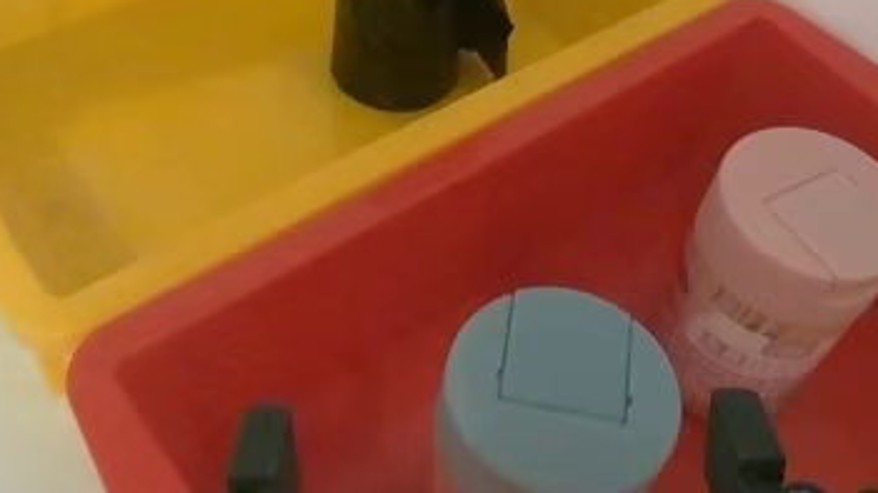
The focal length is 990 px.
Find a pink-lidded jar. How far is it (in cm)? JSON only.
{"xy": [804, 223], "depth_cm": 23.6}
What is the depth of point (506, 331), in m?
0.205
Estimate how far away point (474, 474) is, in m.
0.192
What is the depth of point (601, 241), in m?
0.322
